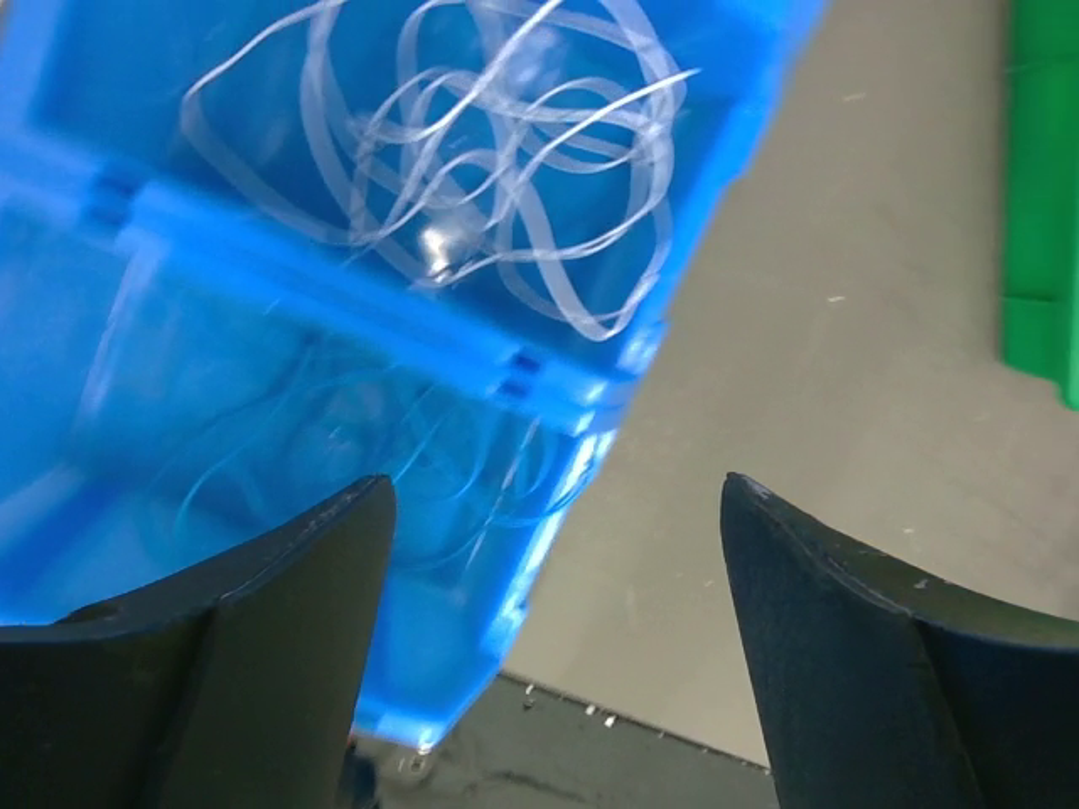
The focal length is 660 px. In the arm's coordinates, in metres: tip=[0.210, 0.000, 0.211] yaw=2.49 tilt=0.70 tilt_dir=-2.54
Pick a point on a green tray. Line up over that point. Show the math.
Green tray: pixel (1039, 344)
Going straight down, the gripper lands at: (492, 409)
Offset right in the picture ≈ 0.325 m
Offset up in the picture ≈ 0.005 m
Picture right, in the arm's axes = (cos(yaw), sin(yaw)) = (cos(2.49), sin(2.49)) = (-0.795, 0.606)
Picture up, in the arm's axes = (-sin(yaw), cos(yaw)) = (-0.606, -0.795)
Move = offset right × picture right + offset up × picture up = 0.325 × (-0.795, 0.606) + 0.005 × (-0.606, -0.795) = (-0.261, 0.193) m
Goal = tip + move = (0.210, 0.000) + (-0.261, 0.193) = (-0.051, 0.193) m
Distance to move = √((-0.261)² + 0.193²) = 0.325 m
Lined up to begin with (within 0.02 m)? 0.325 ≥ 0.02, so no
